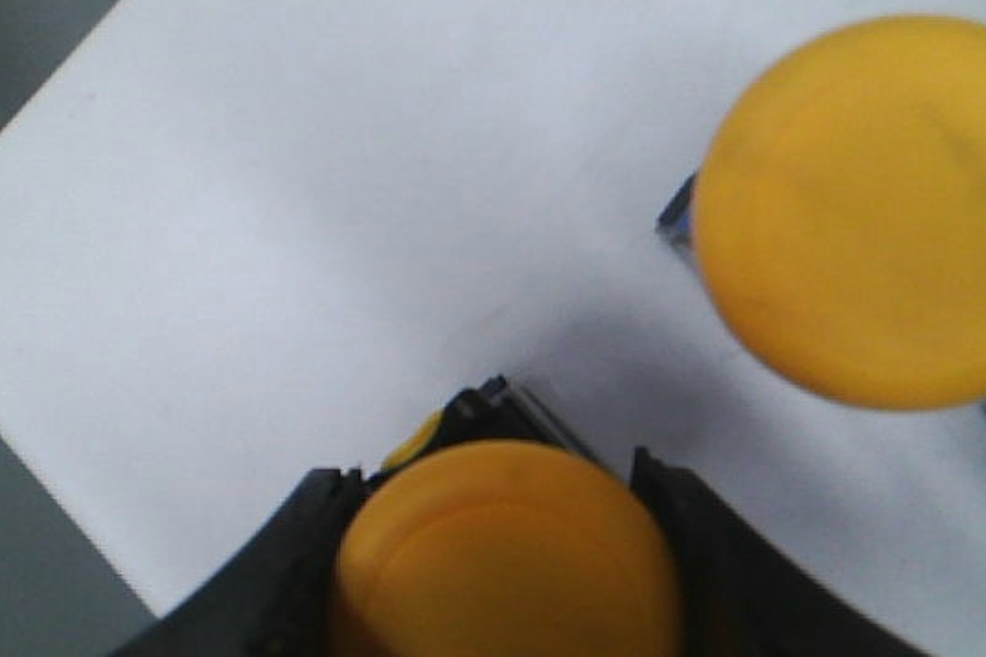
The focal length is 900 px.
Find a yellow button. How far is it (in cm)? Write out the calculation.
Pixel: (889, 186)
Edge pixels: (886, 19), (886, 407)
Size in the image = 407 - 19 = 388 px
Real size ≈ 3.7 cm
Distance from the camera = focal length · real size / size in the image = 900 · 3.7 / 388 = 8.6 cm
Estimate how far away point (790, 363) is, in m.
0.089
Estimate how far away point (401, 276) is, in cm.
17.1
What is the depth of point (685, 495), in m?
0.111
